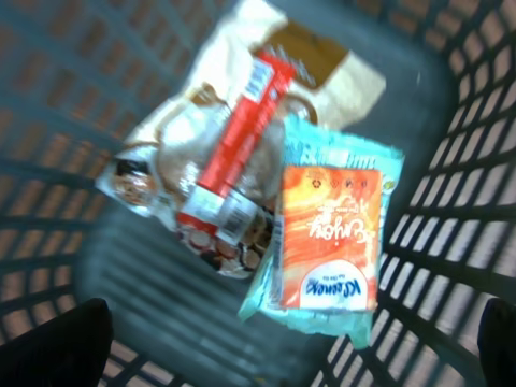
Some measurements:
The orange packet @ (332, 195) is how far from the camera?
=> It's about 7.3 in away.
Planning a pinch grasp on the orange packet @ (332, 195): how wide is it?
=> roughly 2.0 in
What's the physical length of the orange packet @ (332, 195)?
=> About 3.0 in, I think.
